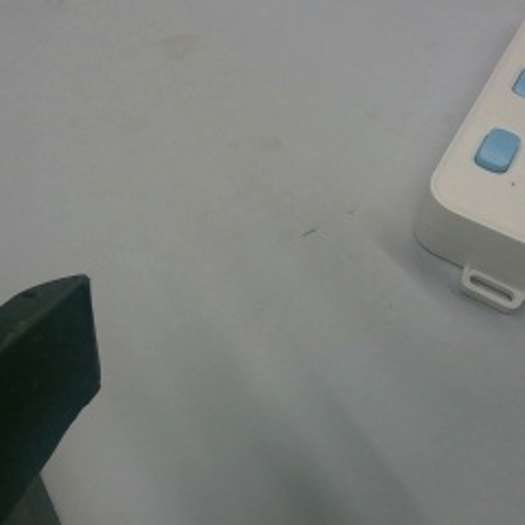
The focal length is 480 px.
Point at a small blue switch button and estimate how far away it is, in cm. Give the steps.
Location: (499, 147)
Endpoints: (482, 142), (513, 158)
Apparent size = √((513 - 482)² + (158 - 142)²) = 35 px
Physical size ≈ 1.2 cm
Distance = focal length × physical size / apparent size = 480 × 1.2 / 35 = 16.5 cm
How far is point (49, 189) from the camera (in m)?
0.200
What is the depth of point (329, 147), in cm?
20.8
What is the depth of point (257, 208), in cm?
19.1
